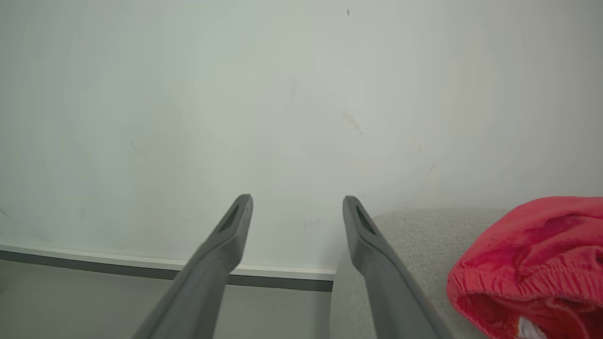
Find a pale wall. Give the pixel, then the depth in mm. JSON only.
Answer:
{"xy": [282, 94], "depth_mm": 379}

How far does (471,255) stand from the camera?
0.493ft

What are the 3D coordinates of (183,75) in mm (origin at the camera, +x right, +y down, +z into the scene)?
(-190, -153, 372)

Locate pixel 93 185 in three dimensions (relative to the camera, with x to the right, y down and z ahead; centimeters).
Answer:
(-43.1, 3.5, 46.8)

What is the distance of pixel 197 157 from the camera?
17.02 inches

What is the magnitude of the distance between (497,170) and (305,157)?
1.198ft

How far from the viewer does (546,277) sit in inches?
4.65

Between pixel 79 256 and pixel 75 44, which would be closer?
pixel 75 44

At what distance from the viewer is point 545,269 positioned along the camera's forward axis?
0.122 m

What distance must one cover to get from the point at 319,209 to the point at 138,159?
14.48 inches

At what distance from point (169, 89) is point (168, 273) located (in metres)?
0.439

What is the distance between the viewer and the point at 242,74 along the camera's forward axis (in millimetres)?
369

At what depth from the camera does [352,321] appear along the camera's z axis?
0.787ft

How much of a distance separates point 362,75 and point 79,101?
49.6 cm

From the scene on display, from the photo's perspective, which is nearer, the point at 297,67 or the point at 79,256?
the point at 297,67

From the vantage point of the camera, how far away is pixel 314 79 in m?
0.368

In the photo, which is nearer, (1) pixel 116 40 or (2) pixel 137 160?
(1) pixel 116 40

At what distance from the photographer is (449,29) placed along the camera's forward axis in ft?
1.084
